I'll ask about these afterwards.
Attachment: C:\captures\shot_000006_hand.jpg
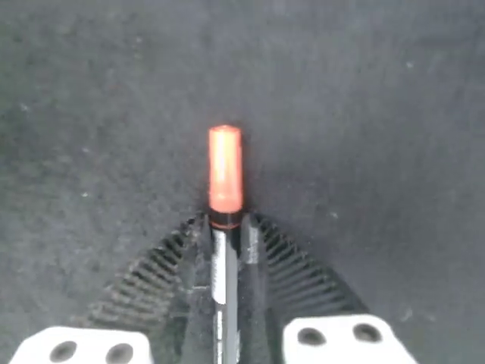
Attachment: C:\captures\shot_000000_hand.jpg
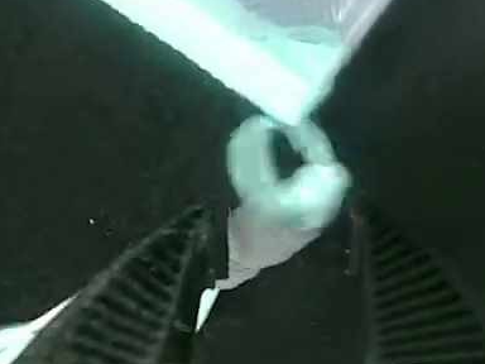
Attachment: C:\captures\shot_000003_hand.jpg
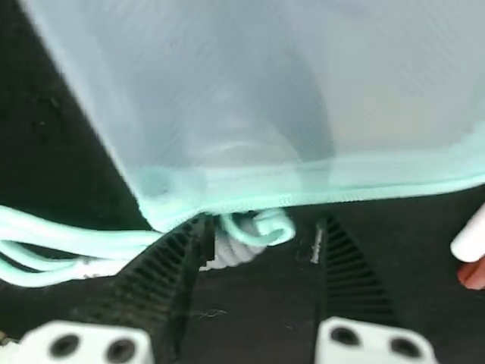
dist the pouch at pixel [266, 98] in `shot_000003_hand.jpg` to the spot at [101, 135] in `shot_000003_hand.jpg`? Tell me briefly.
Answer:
Around 5.6 centimetres, point to point.
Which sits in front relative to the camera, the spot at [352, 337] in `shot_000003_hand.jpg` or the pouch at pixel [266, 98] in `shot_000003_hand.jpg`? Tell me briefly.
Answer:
The spot at [352, 337] in `shot_000003_hand.jpg` is closer.
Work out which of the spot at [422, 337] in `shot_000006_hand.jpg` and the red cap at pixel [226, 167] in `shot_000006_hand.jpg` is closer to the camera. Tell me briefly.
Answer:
That's the red cap at pixel [226, 167] in `shot_000006_hand.jpg`.
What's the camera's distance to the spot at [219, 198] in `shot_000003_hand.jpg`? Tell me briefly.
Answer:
About 12.6 centimetres from the camera.
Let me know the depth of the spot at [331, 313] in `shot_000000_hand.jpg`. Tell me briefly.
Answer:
Depth: 16.1 centimetres.
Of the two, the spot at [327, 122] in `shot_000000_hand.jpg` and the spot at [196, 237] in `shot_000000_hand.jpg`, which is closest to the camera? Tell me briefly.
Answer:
Closer: the spot at [196, 237] in `shot_000000_hand.jpg`
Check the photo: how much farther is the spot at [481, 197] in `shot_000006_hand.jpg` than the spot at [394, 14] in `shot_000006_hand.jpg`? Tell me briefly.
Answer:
My estimate is 2.2 centimetres.
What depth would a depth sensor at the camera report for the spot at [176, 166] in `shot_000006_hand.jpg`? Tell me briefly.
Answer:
11.1 centimetres, roughly.
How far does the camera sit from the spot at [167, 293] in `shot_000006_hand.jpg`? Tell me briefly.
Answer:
It's 8.9 centimetres away.
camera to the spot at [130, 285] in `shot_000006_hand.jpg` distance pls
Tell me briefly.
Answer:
It's 8.9 centimetres away.
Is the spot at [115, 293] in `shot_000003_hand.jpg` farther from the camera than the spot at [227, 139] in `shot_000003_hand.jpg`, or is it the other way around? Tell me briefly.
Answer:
The spot at [227, 139] in `shot_000003_hand.jpg` is farther.
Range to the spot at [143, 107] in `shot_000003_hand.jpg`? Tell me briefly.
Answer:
Somewhere near 10.9 centimetres.
